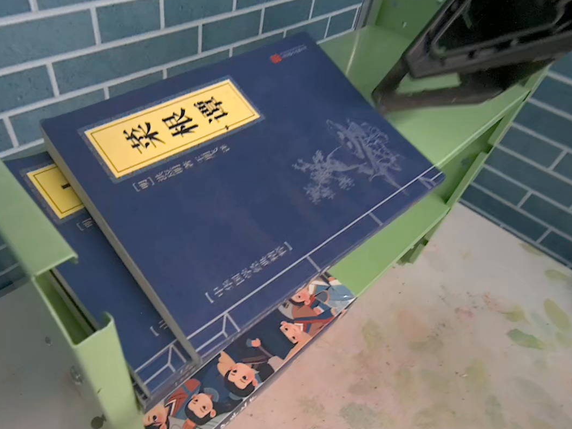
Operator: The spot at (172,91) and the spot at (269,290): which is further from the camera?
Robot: The spot at (172,91).
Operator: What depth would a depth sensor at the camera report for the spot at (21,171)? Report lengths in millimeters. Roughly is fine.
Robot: 160 millimeters.
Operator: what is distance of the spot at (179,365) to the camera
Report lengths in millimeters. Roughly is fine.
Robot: 131 millimeters.
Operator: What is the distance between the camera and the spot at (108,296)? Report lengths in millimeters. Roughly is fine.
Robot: 141 millimeters.
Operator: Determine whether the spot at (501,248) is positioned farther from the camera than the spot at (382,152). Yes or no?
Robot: Yes.
